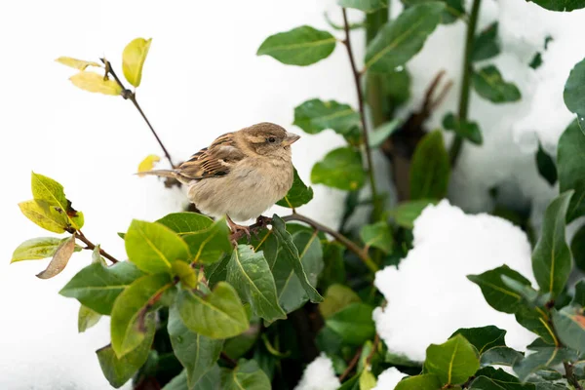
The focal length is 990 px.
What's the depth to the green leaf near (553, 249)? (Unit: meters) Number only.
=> 0.683
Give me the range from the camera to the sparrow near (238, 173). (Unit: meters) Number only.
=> 0.905
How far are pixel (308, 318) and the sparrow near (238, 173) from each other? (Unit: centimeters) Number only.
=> 17.0
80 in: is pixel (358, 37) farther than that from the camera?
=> No
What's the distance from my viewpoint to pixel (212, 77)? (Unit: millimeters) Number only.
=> 997
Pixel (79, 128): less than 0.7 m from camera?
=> No
